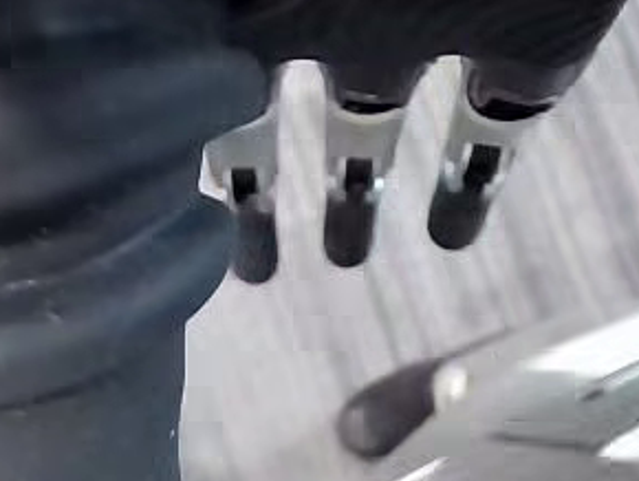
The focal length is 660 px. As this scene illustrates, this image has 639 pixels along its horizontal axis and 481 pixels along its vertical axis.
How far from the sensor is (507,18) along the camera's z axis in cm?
7.5

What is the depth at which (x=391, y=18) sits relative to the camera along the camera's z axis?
72 mm

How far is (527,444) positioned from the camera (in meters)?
0.179

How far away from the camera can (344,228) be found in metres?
0.174

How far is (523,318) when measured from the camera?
1.766 ft

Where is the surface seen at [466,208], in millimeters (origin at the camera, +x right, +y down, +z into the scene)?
(36, -8, 165)

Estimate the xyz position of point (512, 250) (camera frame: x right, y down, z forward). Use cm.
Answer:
(16.1, 0.9, 55.7)

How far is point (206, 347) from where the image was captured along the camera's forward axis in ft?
1.933

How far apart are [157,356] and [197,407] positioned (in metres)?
0.542

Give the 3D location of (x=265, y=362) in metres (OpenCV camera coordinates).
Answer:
(-0.047, 0.107, 0.574)

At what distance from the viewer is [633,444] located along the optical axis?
143mm

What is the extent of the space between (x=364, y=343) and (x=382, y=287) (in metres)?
0.050

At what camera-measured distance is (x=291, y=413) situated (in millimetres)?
557

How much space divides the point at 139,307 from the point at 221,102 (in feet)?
0.061

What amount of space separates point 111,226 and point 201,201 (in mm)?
12

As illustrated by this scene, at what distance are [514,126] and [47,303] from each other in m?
0.094

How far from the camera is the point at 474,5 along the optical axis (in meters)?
0.072

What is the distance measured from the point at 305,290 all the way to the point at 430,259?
112 mm
